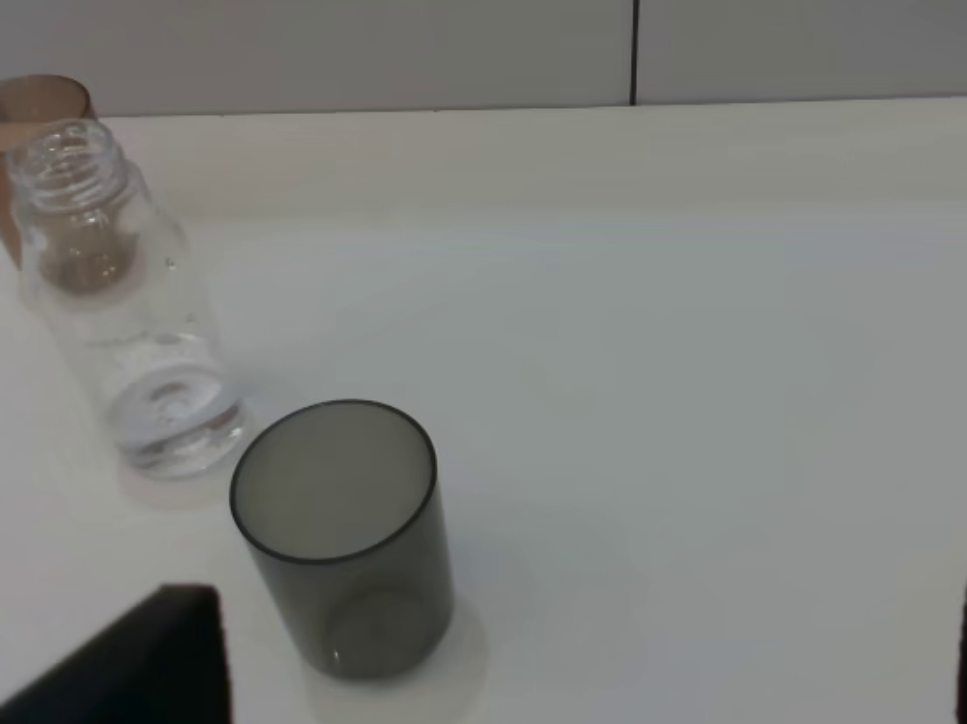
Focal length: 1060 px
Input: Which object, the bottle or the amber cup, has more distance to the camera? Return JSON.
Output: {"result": "amber cup"}
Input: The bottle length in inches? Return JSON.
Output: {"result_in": 5.9}
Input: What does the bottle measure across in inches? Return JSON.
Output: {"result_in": 2.3}
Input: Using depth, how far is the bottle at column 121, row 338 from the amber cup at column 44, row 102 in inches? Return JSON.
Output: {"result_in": 7.2}
